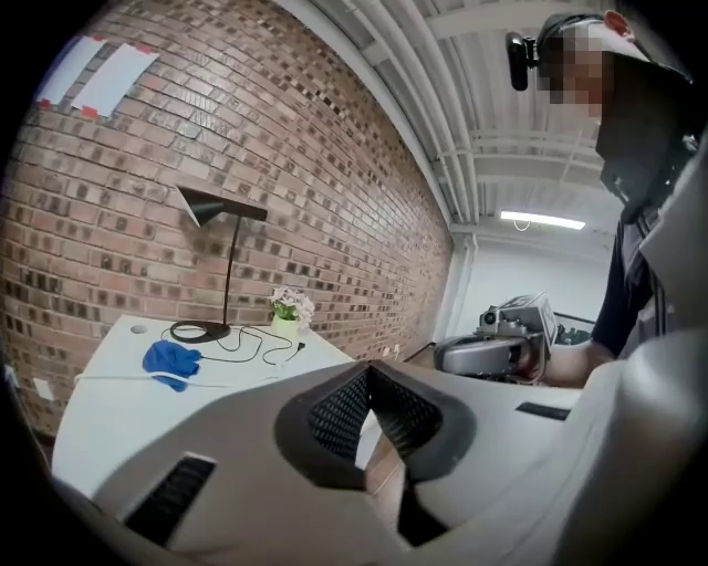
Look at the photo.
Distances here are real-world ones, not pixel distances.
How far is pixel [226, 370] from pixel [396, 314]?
The direct distance between pixel [226, 370] and pixel [396, 314] works out to 1.542 meters.

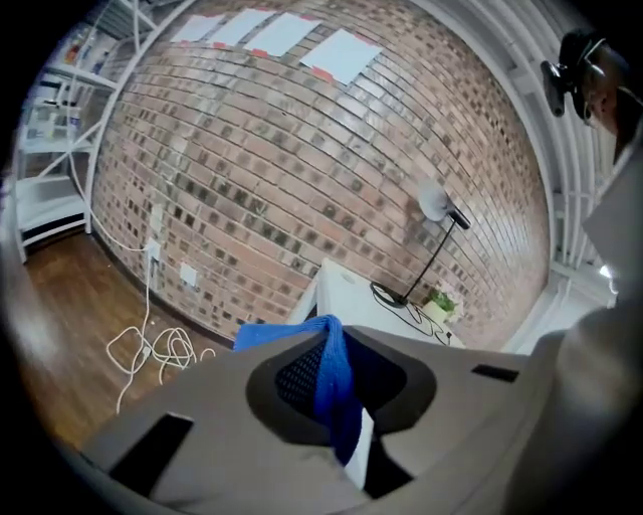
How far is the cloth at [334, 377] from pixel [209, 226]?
The direct distance between the cloth at [334, 377] and pixel [209, 226] works out to 0.660 meters.

